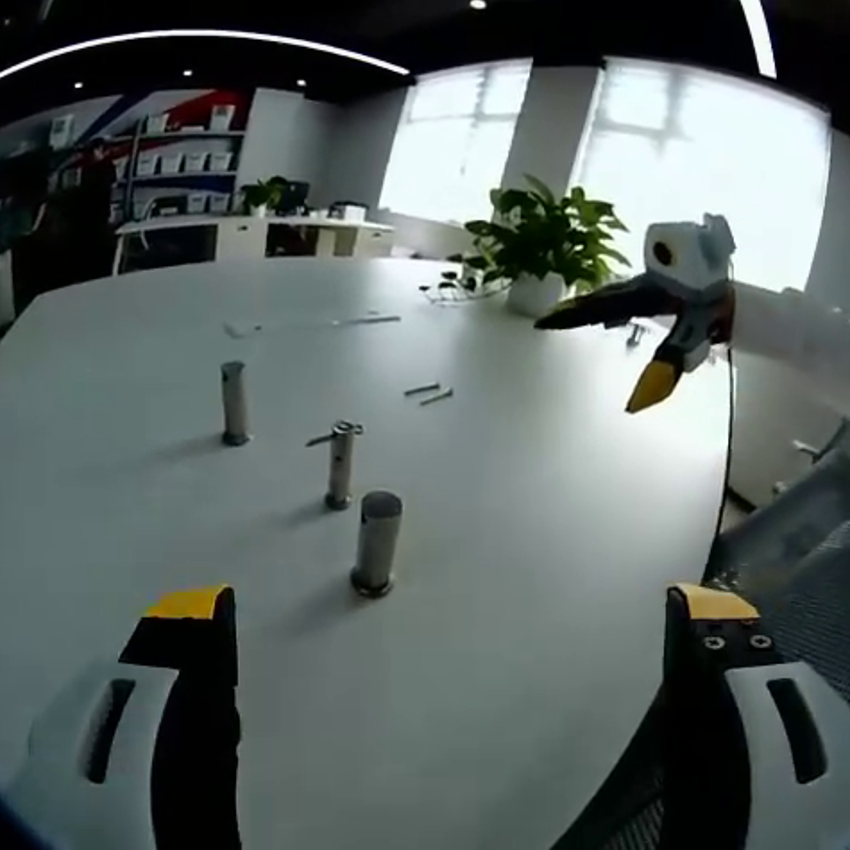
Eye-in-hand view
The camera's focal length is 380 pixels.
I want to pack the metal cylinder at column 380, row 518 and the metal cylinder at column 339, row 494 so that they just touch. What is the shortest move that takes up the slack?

5.4 centimeters

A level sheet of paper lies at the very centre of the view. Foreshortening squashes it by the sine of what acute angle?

32°

